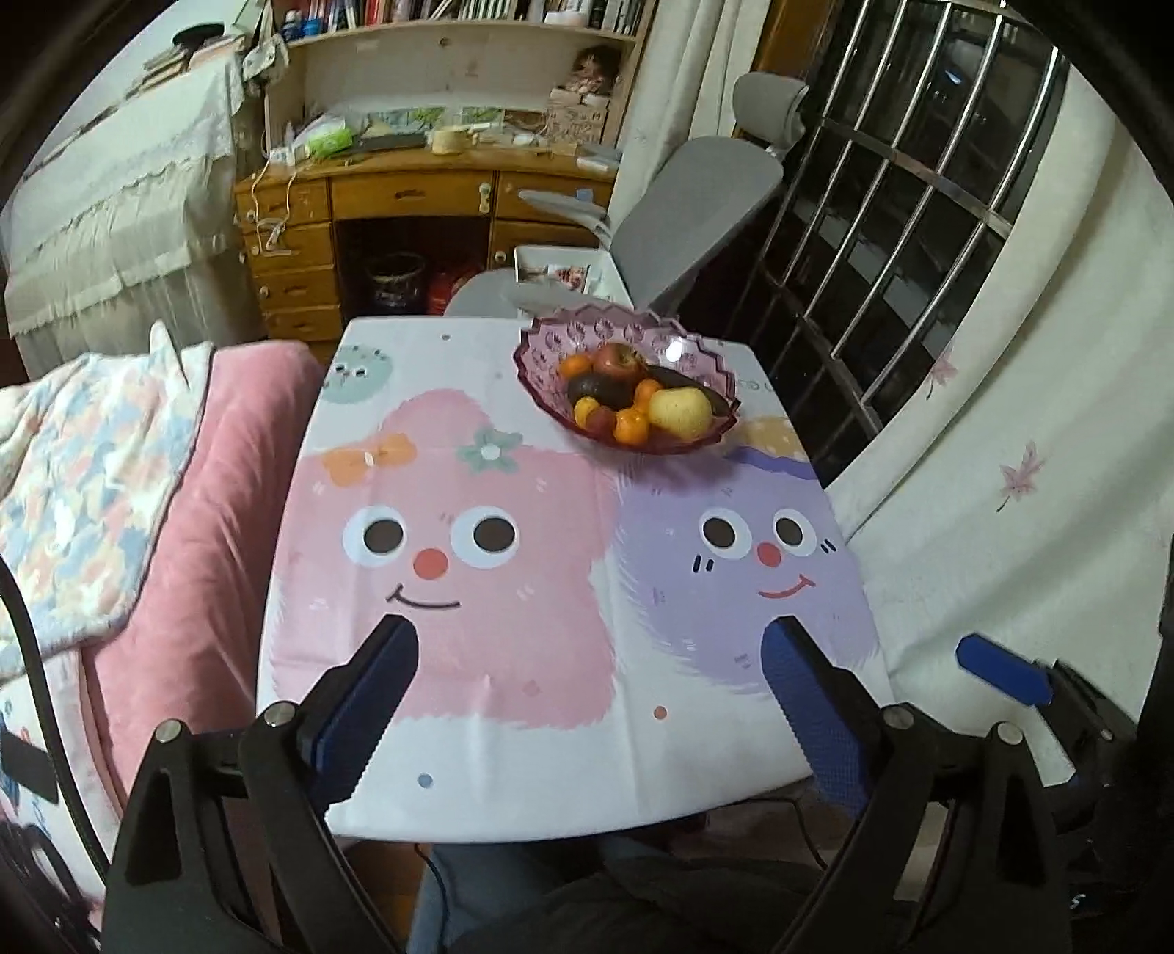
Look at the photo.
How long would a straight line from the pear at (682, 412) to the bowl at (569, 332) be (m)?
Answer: 0.218 metres.
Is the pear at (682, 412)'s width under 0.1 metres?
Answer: Yes.
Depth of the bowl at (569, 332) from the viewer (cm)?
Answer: 57.4 centimetres.
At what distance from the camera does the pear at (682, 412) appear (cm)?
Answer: 44.9 centimetres.
